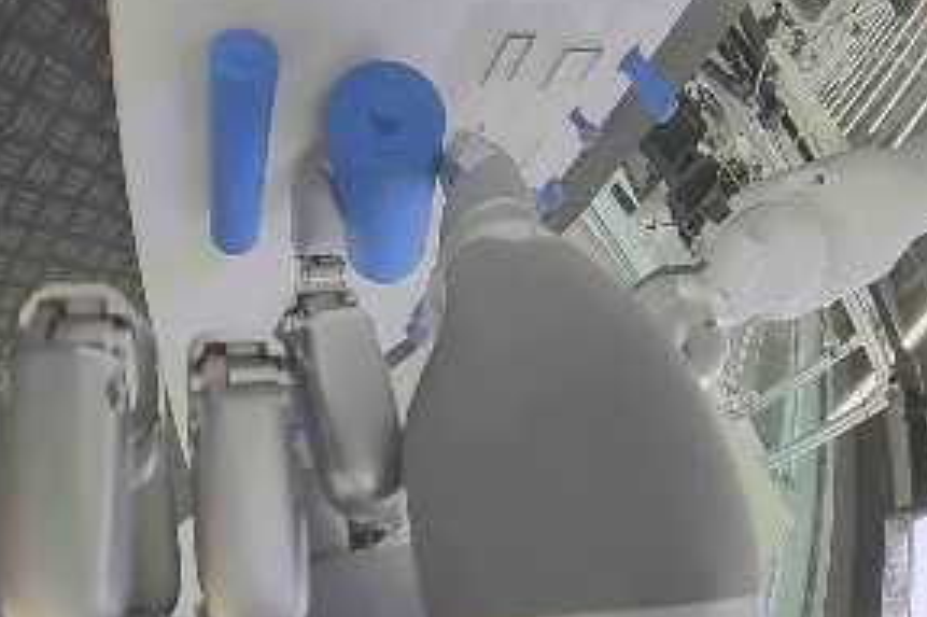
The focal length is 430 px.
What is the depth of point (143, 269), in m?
0.115
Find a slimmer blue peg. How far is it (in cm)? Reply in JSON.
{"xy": [240, 137], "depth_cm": 8.5}
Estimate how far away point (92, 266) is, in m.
0.101
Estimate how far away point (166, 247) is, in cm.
11.4
